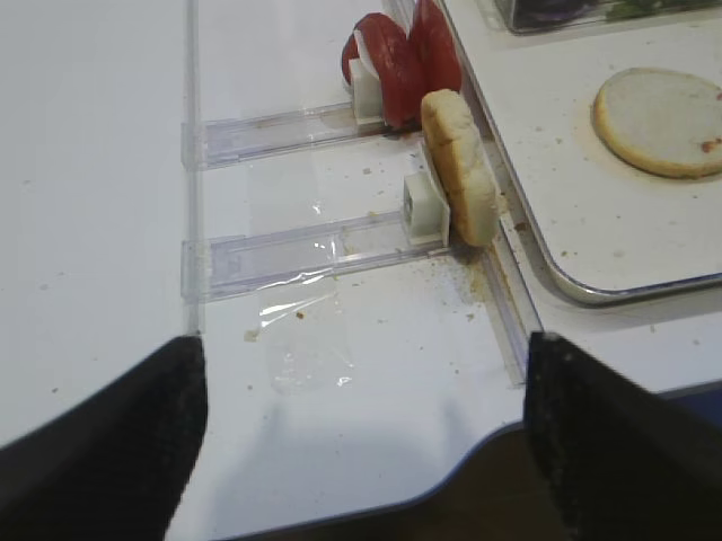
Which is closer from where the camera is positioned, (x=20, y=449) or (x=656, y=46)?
(x=20, y=449)

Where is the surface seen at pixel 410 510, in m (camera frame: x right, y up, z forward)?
(0.022, -0.121, 0.253)

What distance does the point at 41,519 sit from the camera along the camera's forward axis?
6.1cm

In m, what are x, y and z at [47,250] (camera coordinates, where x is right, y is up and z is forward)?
(-0.193, -0.004, 0.342)

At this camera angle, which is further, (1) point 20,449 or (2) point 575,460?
(2) point 575,460

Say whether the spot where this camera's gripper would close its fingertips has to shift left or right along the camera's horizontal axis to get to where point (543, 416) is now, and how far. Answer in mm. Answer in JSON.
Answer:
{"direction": "right", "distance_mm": 34}

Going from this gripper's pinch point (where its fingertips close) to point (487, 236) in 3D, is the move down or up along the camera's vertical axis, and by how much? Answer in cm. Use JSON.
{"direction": "up", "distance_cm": 3.2}

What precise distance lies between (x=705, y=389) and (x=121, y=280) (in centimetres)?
31.9

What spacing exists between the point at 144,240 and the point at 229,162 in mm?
75

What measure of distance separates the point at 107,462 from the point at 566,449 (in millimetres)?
75

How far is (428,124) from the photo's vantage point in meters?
0.287

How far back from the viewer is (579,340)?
289 mm

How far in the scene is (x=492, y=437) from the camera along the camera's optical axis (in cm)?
26.5

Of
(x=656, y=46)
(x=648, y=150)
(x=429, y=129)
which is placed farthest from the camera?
(x=656, y=46)

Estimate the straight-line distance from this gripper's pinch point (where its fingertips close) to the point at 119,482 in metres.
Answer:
0.055

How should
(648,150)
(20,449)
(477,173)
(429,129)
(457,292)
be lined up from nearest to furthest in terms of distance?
(20,449) < (477,173) < (429,129) < (457,292) < (648,150)

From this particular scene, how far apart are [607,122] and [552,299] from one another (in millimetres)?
134

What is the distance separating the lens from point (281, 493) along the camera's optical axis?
0.842 feet

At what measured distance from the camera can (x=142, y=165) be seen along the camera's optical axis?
0.376 meters

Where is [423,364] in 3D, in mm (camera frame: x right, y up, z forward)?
(32, -62, 286)

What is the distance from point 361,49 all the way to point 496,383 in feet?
0.699

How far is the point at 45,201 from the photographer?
1.194 feet

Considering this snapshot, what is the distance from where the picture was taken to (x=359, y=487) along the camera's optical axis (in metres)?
0.256

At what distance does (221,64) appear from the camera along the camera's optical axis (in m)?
0.428

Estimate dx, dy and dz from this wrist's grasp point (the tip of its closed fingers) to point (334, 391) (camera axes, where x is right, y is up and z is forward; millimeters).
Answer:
(-15, -47, 160)

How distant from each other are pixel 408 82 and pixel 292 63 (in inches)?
4.84
